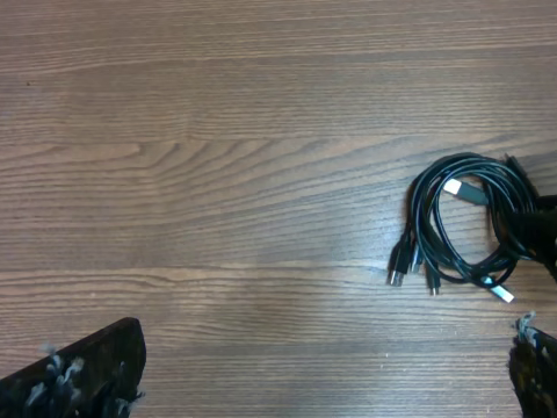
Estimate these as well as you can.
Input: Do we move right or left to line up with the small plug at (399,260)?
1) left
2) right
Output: 2
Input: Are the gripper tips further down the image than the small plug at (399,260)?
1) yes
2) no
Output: 1
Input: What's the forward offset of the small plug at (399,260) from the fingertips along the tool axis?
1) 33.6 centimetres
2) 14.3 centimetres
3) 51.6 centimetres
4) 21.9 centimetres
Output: 4
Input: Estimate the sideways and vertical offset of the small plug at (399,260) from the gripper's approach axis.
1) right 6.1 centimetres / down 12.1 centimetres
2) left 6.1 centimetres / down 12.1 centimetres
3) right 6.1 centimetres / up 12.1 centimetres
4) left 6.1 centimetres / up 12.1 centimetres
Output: 1
